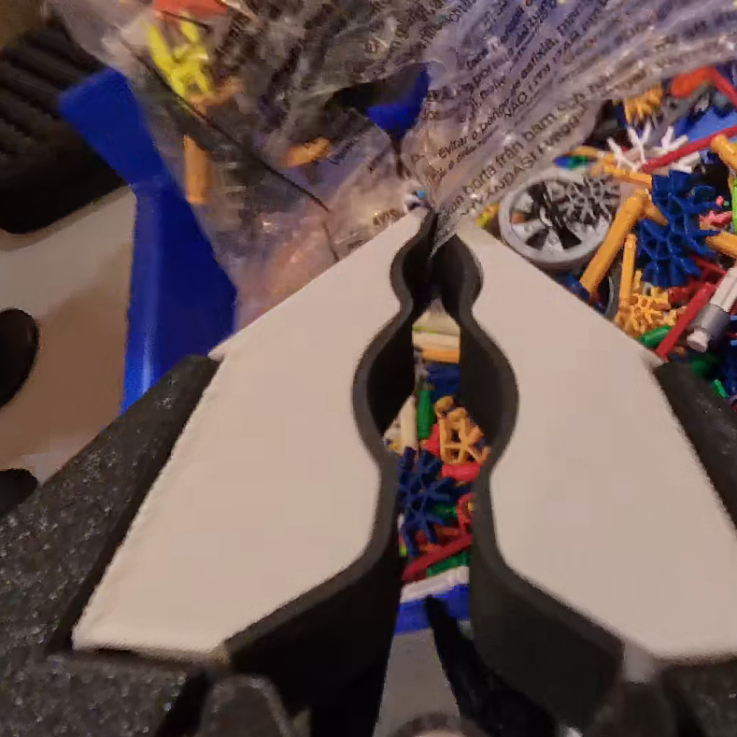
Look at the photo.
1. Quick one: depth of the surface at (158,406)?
It's 92 millimeters away.
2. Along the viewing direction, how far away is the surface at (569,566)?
Depth: 71 millimeters.
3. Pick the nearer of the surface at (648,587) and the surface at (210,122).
The surface at (648,587).
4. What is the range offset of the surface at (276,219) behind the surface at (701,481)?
My estimate is 75 millimeters.
